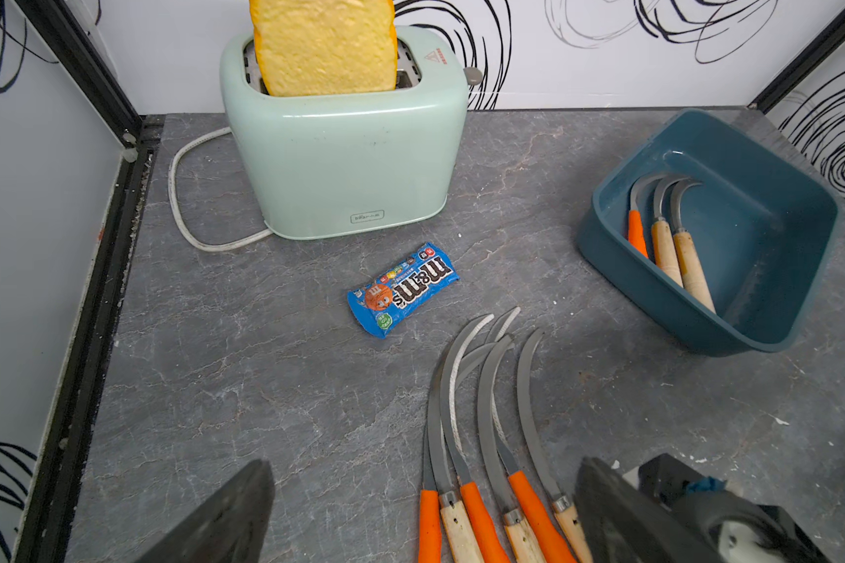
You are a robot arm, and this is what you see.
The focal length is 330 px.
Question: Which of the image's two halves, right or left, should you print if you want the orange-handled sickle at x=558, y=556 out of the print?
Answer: Left.

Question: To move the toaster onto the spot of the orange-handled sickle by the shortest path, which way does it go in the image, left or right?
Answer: Right.

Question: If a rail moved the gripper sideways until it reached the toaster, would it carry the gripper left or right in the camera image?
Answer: Left.

